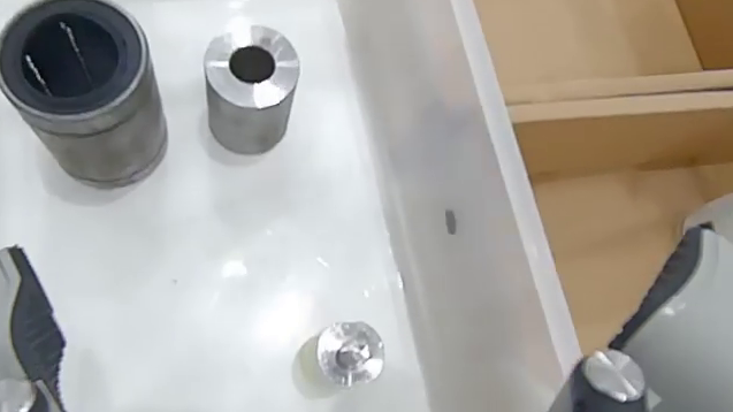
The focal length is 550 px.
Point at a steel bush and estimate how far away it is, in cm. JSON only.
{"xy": [250, 89], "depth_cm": 21.9}
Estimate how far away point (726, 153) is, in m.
0.289
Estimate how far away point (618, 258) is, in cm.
27.6
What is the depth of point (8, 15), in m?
0.265
